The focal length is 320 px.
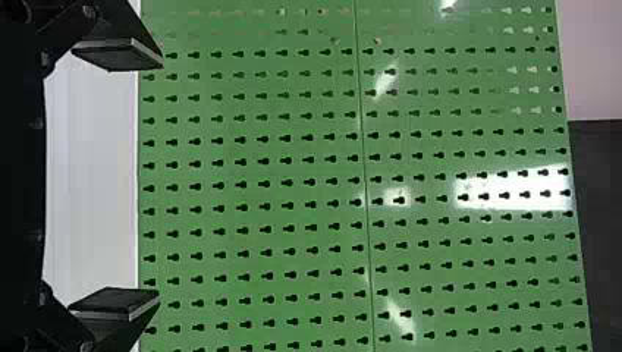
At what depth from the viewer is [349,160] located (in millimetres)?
672

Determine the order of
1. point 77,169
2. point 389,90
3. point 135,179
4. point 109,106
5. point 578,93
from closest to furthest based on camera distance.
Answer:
1. point 77,169
2. point 109,106
3. point 135,179
4. point 389,90
5. point 578,93

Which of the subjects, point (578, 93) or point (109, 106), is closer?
point (109, 106)

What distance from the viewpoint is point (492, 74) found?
2.271ft

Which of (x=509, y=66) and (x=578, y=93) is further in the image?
(x=578, y=93)

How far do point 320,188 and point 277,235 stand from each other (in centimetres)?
12.7

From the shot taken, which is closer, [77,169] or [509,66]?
[77,169]

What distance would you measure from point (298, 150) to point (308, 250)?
0.676 ft

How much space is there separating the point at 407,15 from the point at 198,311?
2.490 ft

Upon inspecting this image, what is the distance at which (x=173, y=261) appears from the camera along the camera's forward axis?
61.7 centimetres

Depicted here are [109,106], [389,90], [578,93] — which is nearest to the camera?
[109,106]

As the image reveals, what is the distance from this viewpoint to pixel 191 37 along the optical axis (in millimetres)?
665

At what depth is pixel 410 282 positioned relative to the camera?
0.639 m

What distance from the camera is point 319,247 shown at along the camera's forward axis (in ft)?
2.082

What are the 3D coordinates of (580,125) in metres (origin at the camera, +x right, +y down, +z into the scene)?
(0.703, -0.138, 0.816)

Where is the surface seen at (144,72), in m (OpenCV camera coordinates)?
(-0.343, -0.219, 0.651)

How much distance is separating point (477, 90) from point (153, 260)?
77.0 centimetres

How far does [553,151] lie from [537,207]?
0.129 meters

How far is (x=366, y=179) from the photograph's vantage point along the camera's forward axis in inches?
25.80

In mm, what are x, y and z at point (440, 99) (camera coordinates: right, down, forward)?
(282, -171, 681)

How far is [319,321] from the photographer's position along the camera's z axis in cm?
64.1

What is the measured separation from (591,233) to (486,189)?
39.6 centimetres

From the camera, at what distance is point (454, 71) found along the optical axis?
2.278 ft
